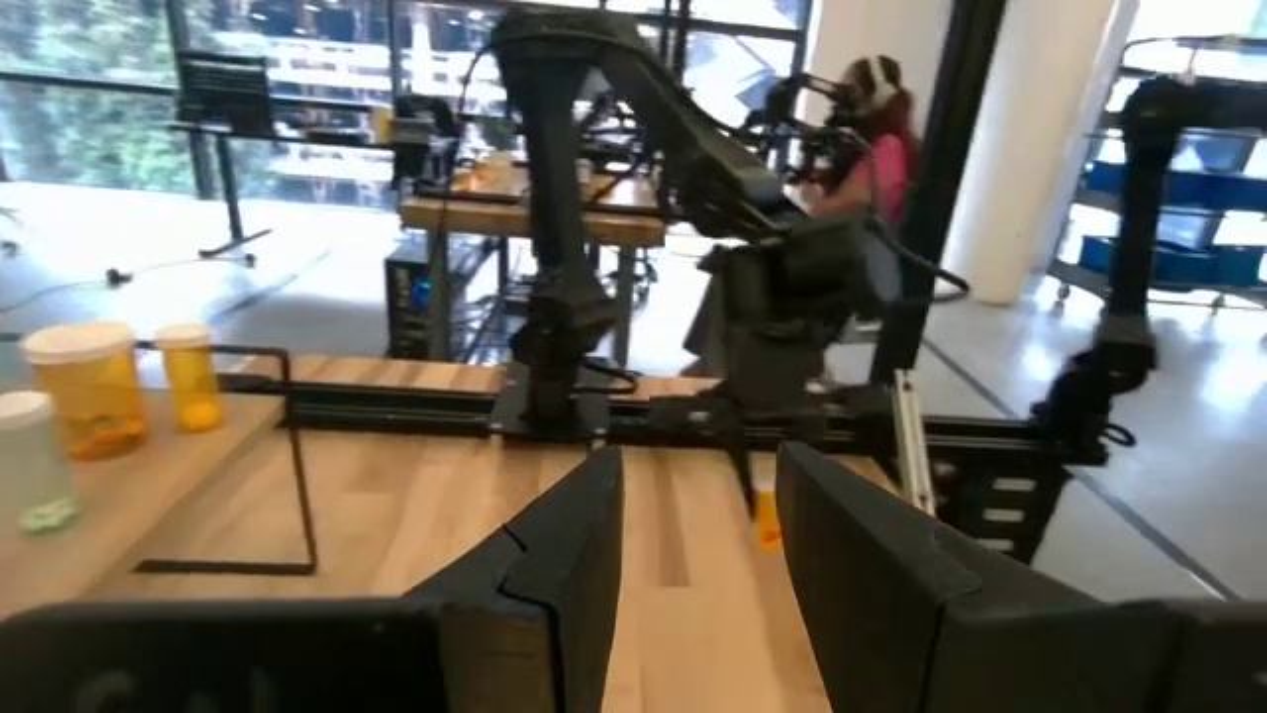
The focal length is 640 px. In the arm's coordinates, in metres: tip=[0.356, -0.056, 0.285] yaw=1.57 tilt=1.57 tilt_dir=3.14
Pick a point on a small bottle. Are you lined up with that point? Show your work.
Small bottle: at (36, 484)
Going straight down, the gripper lands: below the picture
Gap right in the picture ~ -0.268 m
Gap up in the picture ~ 0.151 m
Picture right, in the arm's axes = (cos(yaw), sin(yaw)) = (cos(1.57), sin(1.57)) = (0.001, 1.000)
Picture up, in the arm's axes = (-sin(yaw), cos(yaw)) = (-1.000, 0.001)
Move = gap right * picture right + gap up * picture up = -0.268 * (0.001, 1.000) + 0.151 * (-1.000, 0.001) = (-0.151, -0.268) m
Goal = tip + move = (0.356, -0.056) + (-0.151, -0.268) = (0.205, -0.324) m
Distance to move = sqrt((-0.151)**2 + (-0.268)**2) = 0.308 m
Lined up (within 0.02 m)? 0.308 >= 0.02, so no
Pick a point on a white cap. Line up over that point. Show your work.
White cap: at (68, 343)
Going straight down, the gripper lands: below the picture
Gap right in the picture ~ -0.298 m
Gap up in the picture ~ 0.213 m
Picture right, in the arm's axes = (cos(yaw), sin(yaw)) = (cos(1.57), sin(1.57)) = (0.001, 1.000)
Picture up, in the arm's axes = (-sin(yaw), cos(yaw)) = (-1.000, 0.001)
Move = gap right * picture right + gap up * picture up = -0.298 * (0.001, 1.000) + 0.213 * (-1.000, 0.001) = (-0.213, -0.298) m
Goal = tip + move = (0.356, -0.056) + (-0.213, -0.298) = (0.143, -0.354) m
Distance to move = sqrt((-0.213)**2 + (-0.298)**2) = 0.366 m
Lined up already (within 0.02 m)? 0.366 >= 0.02, so no
